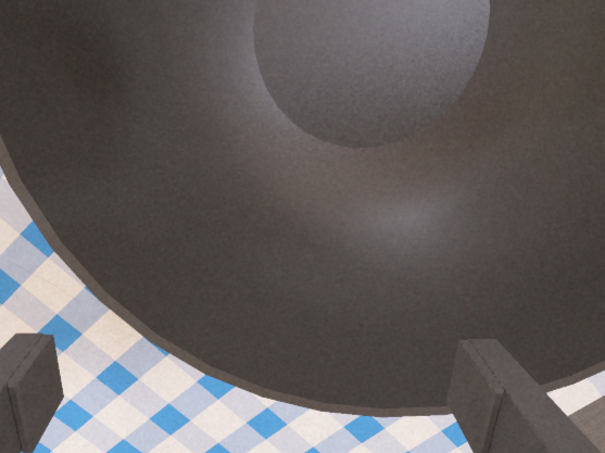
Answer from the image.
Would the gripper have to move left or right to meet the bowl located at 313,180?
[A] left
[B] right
B

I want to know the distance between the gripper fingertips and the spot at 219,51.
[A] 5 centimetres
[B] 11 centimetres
B

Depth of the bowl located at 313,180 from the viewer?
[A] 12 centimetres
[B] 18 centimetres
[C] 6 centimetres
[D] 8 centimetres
B

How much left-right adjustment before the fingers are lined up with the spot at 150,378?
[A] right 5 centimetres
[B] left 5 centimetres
B

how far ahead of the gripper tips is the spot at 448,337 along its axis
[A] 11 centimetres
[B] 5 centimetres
B

